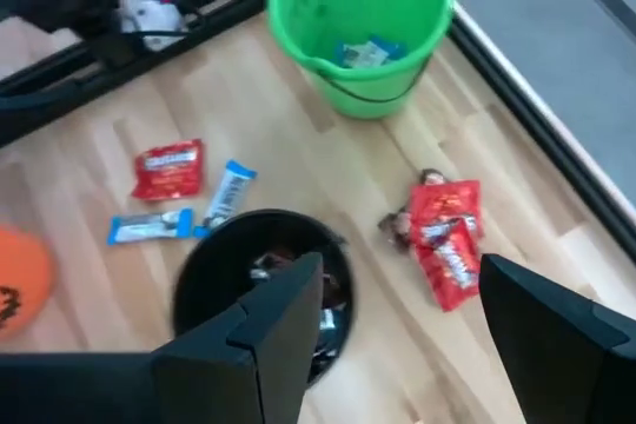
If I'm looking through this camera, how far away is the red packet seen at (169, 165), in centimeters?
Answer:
The camera is 45 cm from the red packet seen at (169, 165).
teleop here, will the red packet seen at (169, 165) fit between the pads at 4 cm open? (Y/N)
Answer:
N.
